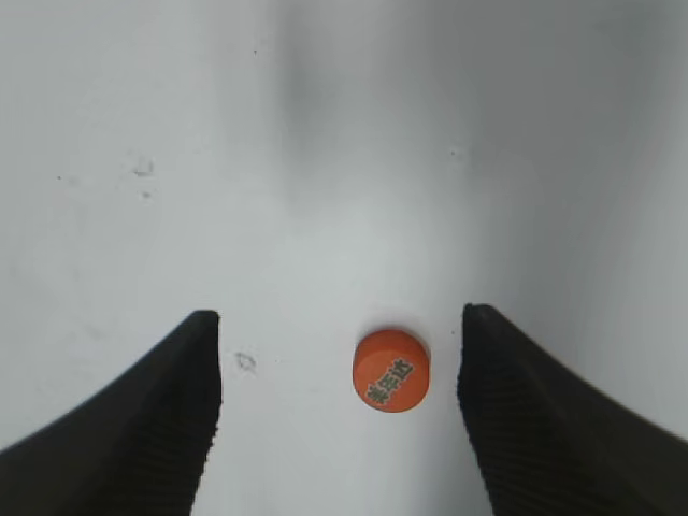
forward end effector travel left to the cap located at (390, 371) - 5.9 centimeters
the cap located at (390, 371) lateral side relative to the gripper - right
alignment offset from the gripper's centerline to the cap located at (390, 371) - 1.9 centimeters right, then 5.3 centimeters down
